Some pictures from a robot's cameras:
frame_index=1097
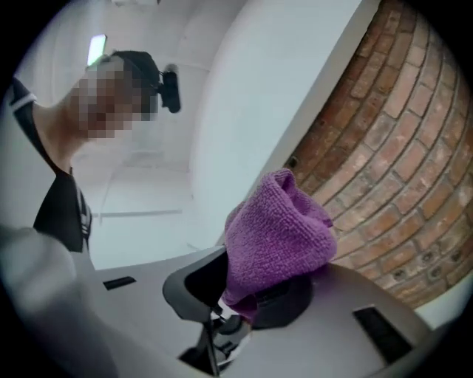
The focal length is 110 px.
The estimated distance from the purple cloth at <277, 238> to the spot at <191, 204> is 178.3 cm.
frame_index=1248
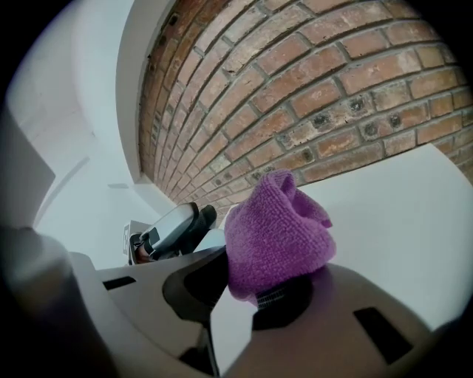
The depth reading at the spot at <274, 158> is 31.5 cm.
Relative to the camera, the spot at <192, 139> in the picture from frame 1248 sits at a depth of 40.0 cm.
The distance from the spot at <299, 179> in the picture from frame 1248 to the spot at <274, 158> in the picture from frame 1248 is 10.1 cm.
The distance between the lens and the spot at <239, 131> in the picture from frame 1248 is 30.4 cm.
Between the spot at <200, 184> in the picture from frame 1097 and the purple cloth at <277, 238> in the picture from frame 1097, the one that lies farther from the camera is the spot at <200, 184> in the picture from frame 1097.
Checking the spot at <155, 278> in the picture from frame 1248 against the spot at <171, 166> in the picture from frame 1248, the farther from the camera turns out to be the spot at <171, 166> in the picture from frame 1248.
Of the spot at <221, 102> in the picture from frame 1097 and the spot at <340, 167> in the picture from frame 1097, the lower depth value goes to the spot at <340, 167> in the picture from frame 1097.
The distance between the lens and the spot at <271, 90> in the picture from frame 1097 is 29.7 cm.
